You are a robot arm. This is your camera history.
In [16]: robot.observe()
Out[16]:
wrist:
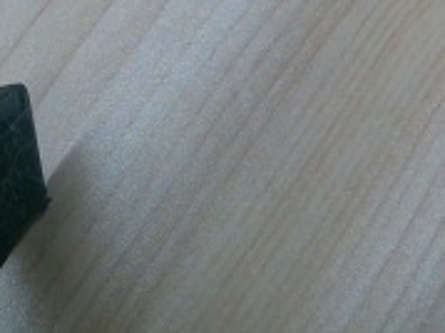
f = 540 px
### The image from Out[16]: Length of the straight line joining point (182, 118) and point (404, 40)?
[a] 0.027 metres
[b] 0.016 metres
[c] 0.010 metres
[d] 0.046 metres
d

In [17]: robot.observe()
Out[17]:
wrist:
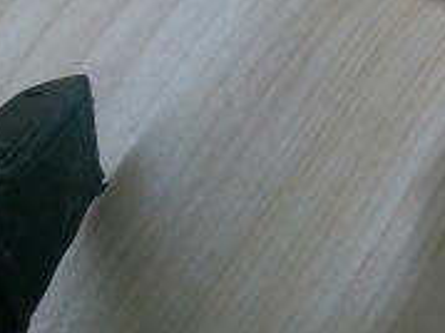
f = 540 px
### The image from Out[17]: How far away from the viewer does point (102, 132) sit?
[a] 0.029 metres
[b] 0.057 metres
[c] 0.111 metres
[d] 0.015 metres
c

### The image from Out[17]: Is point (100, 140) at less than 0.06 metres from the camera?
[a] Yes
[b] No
b

